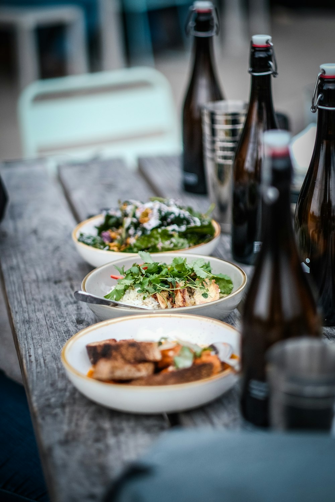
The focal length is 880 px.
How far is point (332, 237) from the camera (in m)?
1.126
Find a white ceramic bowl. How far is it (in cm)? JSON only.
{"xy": [150, 333], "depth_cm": 107.0}
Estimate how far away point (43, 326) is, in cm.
119.0
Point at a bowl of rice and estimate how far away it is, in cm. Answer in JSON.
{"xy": [150, 302], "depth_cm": 114.4}
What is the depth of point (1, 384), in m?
1.461
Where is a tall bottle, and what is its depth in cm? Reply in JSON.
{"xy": [273, 282], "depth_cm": 90.5}
